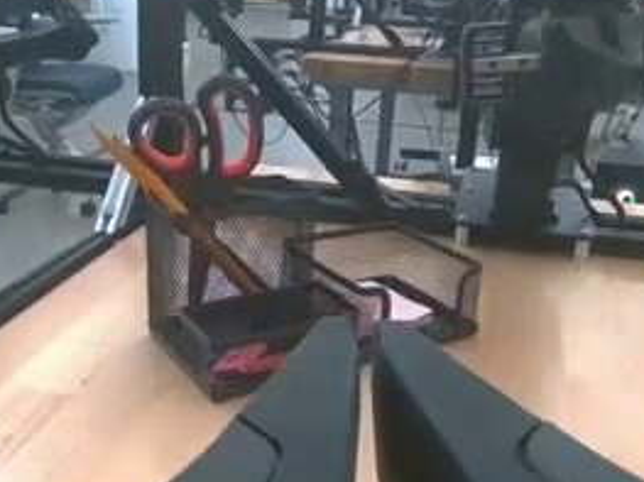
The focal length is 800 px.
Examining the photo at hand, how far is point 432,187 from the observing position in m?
0.90

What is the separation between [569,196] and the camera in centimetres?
80.4

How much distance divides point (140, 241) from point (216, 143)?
0.28m

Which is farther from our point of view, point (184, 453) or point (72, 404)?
point (72, 404)

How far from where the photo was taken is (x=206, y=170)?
0.47m

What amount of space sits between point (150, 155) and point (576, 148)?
429 mm

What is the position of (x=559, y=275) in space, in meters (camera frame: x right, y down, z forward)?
(0.202, 0.030, 0.689)

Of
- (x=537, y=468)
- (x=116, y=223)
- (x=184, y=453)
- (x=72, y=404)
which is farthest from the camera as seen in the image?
(x=116, y=223)

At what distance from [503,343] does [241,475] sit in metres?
0.52

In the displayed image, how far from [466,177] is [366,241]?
0.941ft

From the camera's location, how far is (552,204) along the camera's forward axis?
745 mm

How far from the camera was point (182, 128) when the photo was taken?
1.503 feet

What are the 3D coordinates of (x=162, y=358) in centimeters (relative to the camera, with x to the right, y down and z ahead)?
(-10.4, 7.6, 50.7)

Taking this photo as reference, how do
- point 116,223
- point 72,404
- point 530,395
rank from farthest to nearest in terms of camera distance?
point 116,223
point 530,395
point 72,404

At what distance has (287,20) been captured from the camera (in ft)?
7.64

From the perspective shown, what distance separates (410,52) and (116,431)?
1.84 metres

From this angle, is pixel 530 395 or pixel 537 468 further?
pixel 530 395

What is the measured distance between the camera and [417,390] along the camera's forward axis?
0.08 meters

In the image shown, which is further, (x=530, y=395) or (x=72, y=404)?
(x=530, y=395)

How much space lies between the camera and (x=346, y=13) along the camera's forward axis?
2402mm

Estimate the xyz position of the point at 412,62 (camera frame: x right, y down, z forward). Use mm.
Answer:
(230, -461, 2062)

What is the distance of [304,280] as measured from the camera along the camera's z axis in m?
0.55
